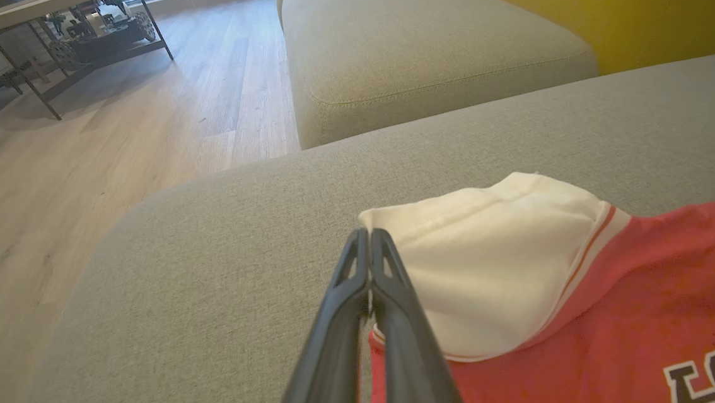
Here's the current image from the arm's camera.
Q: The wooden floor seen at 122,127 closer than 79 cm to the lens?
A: No.
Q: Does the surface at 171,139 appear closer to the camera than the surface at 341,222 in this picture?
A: No.
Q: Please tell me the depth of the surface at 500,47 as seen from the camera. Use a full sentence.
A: In this image, the depth of the surface at 500,47 is roughly 53.5 cm.
